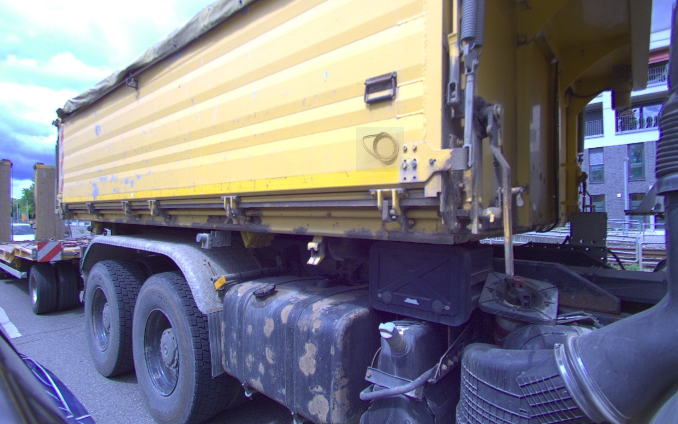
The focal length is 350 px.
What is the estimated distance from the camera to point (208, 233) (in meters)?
2.73

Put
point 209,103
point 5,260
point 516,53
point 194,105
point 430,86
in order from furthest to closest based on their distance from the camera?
point 5,260
point 194,105
point 209,103
point 516,53
point 430,86

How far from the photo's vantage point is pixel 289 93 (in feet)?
5.00

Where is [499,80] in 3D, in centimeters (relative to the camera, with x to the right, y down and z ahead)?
(60, -46, 128)

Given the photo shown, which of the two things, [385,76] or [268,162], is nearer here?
[385,76]

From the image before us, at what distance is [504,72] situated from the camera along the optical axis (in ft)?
4.27

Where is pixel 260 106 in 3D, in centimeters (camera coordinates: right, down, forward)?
(-33, -46, 159)

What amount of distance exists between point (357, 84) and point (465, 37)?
435mm

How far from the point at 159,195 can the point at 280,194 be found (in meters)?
1.42

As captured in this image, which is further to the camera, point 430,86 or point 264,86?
point 264,86

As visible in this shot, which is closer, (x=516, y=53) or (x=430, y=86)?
(x=430, y=86)

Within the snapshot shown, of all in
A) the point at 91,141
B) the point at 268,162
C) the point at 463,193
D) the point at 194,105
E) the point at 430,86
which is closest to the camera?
the point at 463,193

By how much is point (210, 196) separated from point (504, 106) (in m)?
1.88

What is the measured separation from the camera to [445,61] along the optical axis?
1080 millimetres

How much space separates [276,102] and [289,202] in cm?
44

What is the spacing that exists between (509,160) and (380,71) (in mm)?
544

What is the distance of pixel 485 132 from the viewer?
3.60ft

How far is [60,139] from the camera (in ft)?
13.2

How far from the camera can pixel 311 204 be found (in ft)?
4.98

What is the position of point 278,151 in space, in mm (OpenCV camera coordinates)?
(-296, -308, 1877)

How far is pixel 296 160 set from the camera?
1884 mm

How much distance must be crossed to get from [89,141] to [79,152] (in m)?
0.32

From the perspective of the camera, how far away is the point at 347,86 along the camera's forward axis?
1332 mm
